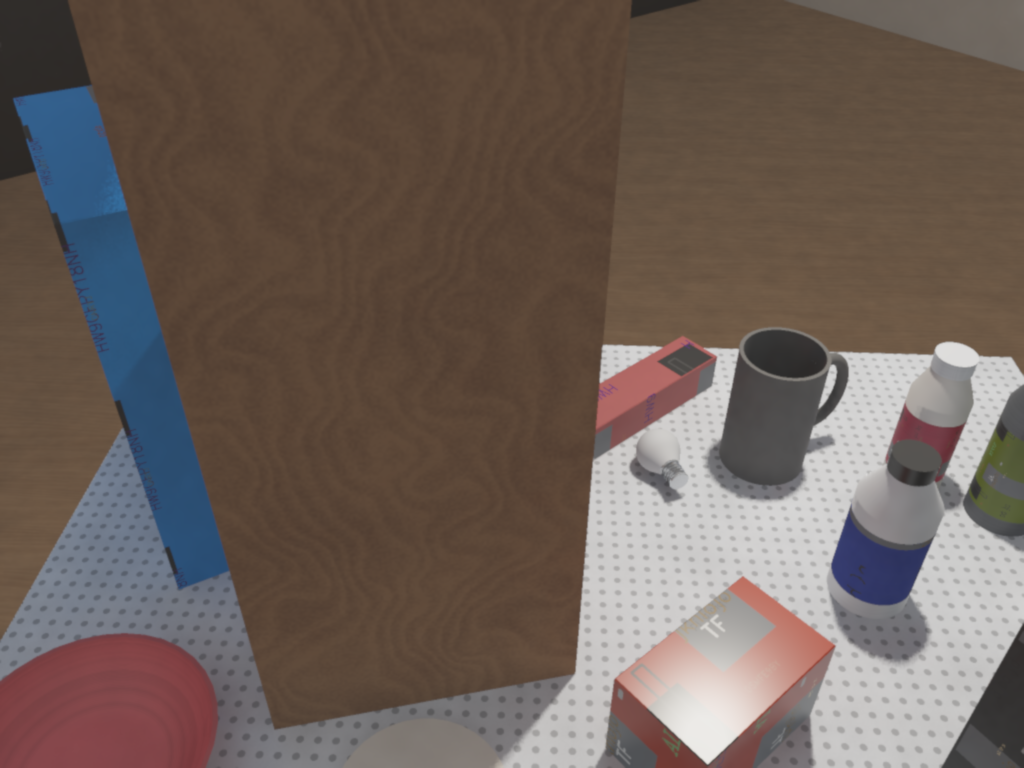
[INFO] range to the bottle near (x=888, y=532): 0.59 m
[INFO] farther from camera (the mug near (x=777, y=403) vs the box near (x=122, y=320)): the mug
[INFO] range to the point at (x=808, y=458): 0.77 m
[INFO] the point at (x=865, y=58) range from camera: 3.35 m
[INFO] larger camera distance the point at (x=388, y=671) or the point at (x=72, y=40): the point at (x=72, y=40)
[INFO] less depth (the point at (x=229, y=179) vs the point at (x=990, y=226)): the point at (x=229, y=179)
